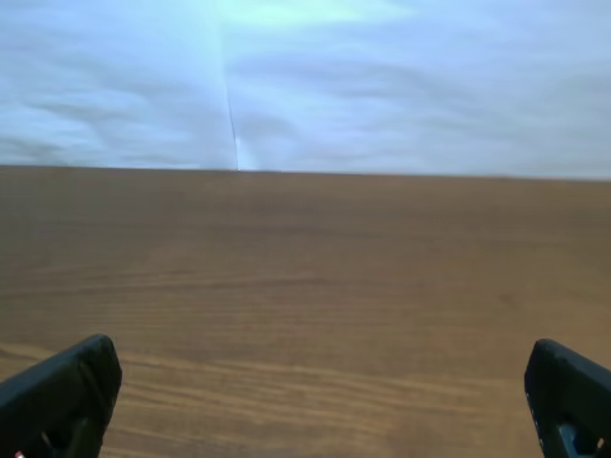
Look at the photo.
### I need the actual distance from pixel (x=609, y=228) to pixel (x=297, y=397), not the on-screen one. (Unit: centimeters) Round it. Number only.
46

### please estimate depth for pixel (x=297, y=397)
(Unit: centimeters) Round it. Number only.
34

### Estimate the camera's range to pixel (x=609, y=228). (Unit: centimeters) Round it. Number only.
52

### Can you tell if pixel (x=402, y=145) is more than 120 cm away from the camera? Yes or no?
No.

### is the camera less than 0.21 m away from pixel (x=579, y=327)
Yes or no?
No.

